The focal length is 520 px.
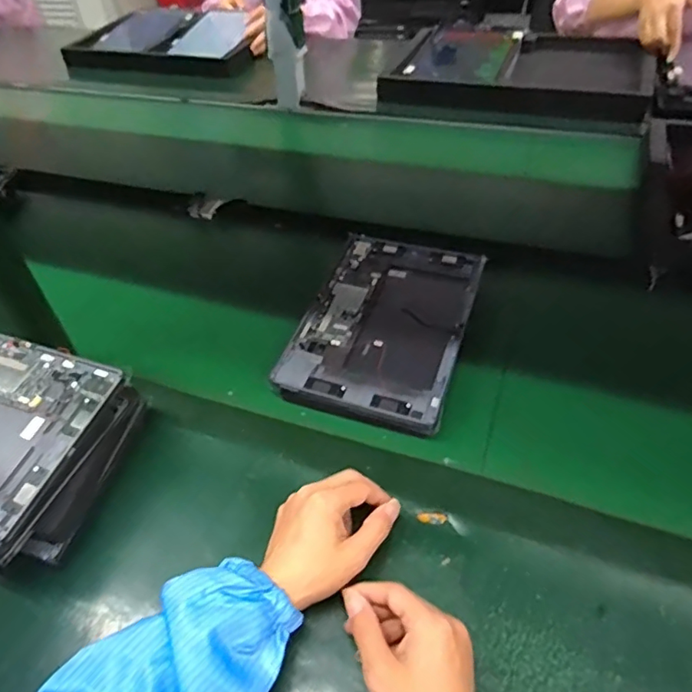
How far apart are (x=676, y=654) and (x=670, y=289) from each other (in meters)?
0.396

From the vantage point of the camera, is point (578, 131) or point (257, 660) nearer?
point (257, 660)

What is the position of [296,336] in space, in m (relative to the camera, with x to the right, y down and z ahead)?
(-0.054, -0.009, 0.553)

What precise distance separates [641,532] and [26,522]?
478mm

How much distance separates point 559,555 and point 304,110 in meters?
0.857

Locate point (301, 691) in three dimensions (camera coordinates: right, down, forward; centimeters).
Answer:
(-3.2, 25.0, 35.6)

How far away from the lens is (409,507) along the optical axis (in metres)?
0.444

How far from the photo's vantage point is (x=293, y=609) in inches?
13.73

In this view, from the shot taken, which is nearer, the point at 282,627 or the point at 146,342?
the point at 282,627

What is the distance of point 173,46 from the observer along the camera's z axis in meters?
1.204

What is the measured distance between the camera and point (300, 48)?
0.913 meters

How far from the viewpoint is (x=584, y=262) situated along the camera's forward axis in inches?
26.31

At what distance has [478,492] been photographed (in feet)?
1.494

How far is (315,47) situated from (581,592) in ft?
4.156

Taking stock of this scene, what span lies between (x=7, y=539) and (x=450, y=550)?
1.111 feet

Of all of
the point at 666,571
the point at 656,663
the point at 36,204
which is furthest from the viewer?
the point at 36,204

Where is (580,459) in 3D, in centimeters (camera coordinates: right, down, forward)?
(20.4, 10.2, 47.7)

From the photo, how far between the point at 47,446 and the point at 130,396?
3.35 inches

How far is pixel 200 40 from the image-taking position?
4.096ft

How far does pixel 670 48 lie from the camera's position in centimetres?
94.9

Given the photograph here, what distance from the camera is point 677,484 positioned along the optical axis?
0.463m

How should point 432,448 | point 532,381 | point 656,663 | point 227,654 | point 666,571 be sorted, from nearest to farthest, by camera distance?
point 227,654, point 656,663, point 666,571, point 432,448, point 532,381

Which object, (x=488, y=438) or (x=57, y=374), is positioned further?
(x=488, y=438)
